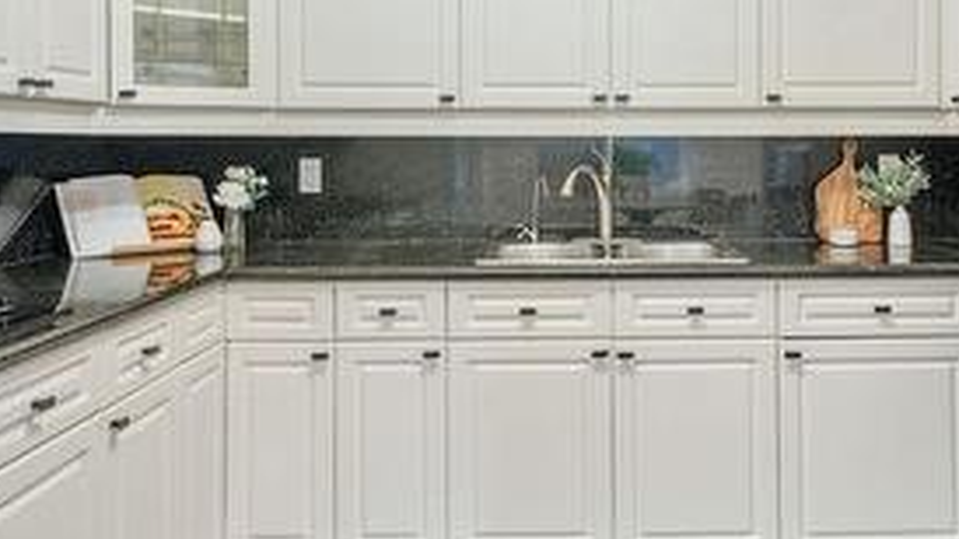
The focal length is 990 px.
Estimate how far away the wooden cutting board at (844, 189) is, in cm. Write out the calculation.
Edges: (858, 140), (856, 240)
Real span ≈ 32.2 cm
Span in pixels = √((858 − 856)² + (240 − 140)²) = 100 px
Distance from the camera = focal length × real span / span in pixels = 990 × 32.2 / 100 = 318.8 cm
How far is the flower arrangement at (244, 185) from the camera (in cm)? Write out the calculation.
Edges: (214, 188), (270, 188)
Real span ≈ 17.5 cm
Span in pixels = 270 − 214 = 56 px
Distance from the camera = focal length × real span / span in pixels = 990 × 17.5 / 56 = 309.4 cm
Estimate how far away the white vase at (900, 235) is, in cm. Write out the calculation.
Edges: (899, 205), (899, 264)
Real span ≈ 18.3 cm
Span in pixels = 264 − 205 = 59 px
Distance from the camera = focal length × real span / span in pixels = 990 × 18.3 / 59 = 307.1 cm
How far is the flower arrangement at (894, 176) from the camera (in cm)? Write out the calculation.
Edges: (857, 180), (931, 180)
Real span ≈ 22.9 cm
Span in pixels = 931 − 857 = 74 px
Distance from the camera = focal length × real span / span in pixels = 990 × 22.9 / 74 = 306.4 cm
